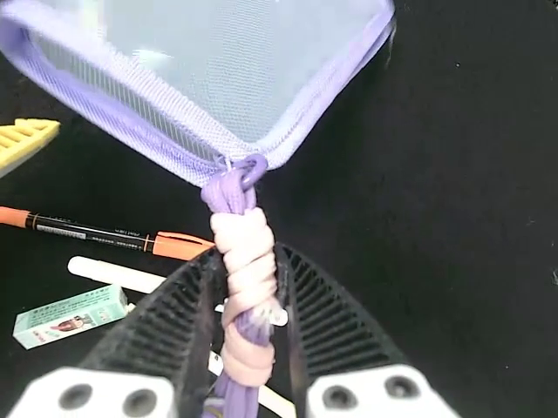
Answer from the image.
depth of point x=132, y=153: 26.0 cm.
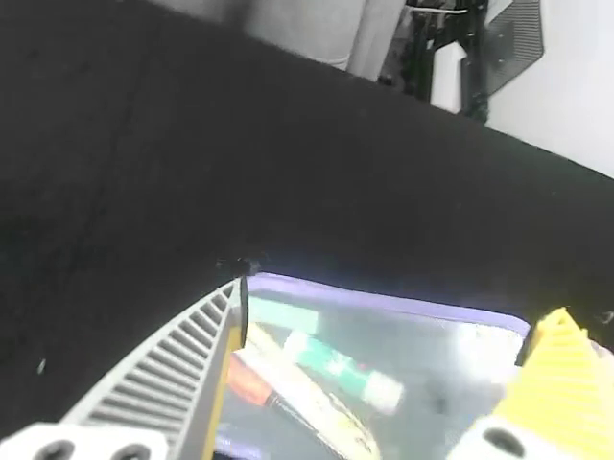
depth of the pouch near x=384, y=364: 35.5 cm.
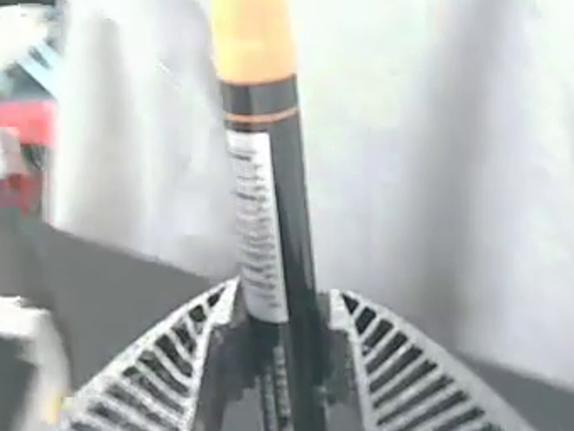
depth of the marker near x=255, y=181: 11.8 cm.
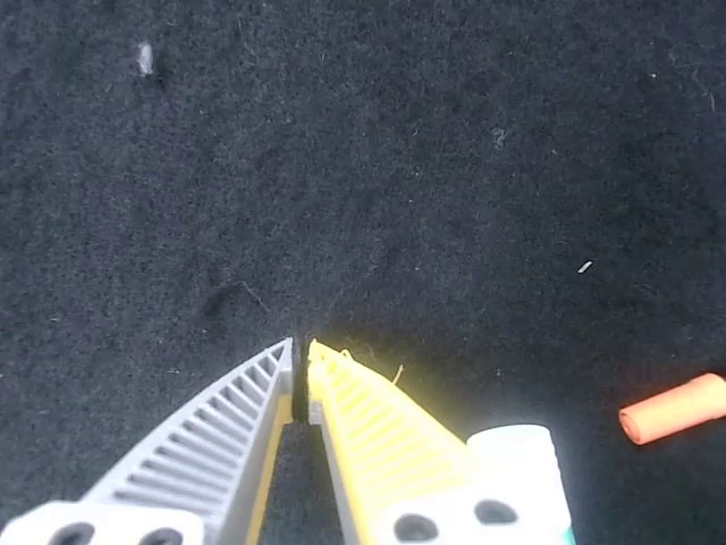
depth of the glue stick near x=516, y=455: 12.3 cm.
